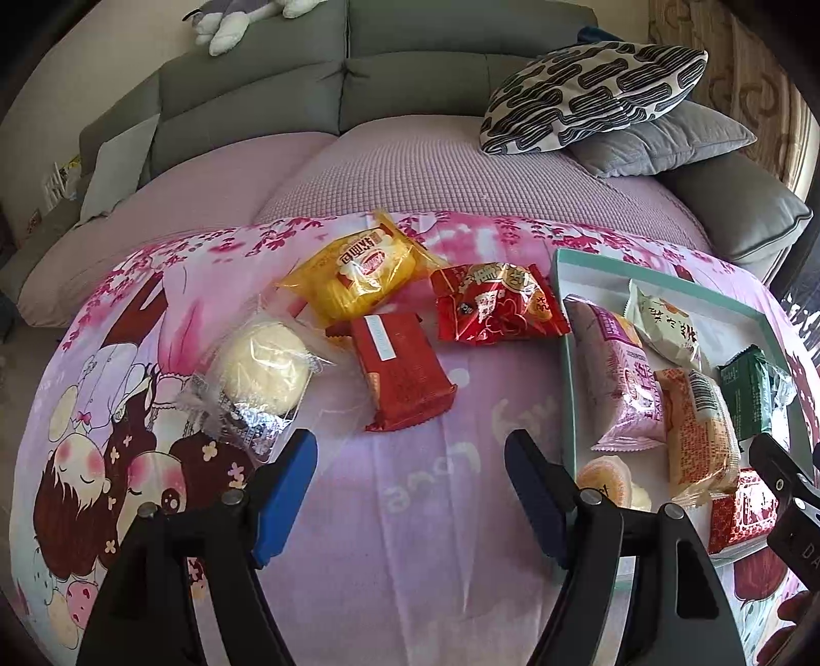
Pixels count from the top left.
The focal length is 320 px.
Is a pink cartoon cloth visible? Answer in JSON. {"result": true}
At which pixel can you see a red crinkled pack, and how far away, in m? Answer in JSON. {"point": [497, 303], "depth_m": 0.189}
yellow pack visible? Answer in JSON. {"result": true}
Give the pixel coordinates of a red bar. Answer in JSON. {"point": [400, 374]}
